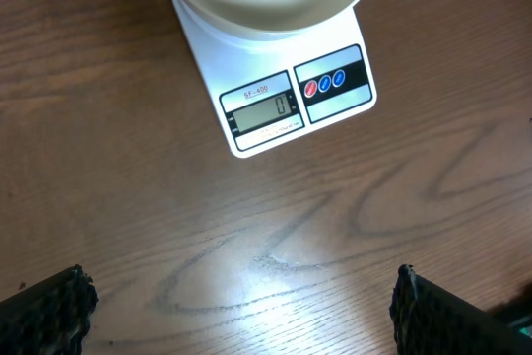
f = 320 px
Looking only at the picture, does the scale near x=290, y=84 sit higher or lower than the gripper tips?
Higher
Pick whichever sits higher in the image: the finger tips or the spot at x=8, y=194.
The spot at x=8, y=194
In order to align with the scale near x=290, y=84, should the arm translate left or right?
Right
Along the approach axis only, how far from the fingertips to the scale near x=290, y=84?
About 23.0 cm
